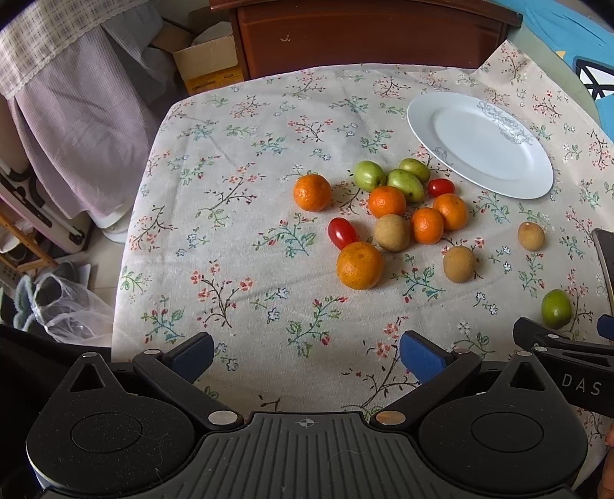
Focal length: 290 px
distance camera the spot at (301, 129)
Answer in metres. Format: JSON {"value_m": 0.31}
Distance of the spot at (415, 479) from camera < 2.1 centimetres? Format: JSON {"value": false}
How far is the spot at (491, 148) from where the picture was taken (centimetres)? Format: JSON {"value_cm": 28}
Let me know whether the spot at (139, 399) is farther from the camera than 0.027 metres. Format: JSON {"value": true}
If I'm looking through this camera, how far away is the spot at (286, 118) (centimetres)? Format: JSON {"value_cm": 33}
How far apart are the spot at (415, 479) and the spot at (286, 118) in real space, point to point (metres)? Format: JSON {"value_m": 0.37}
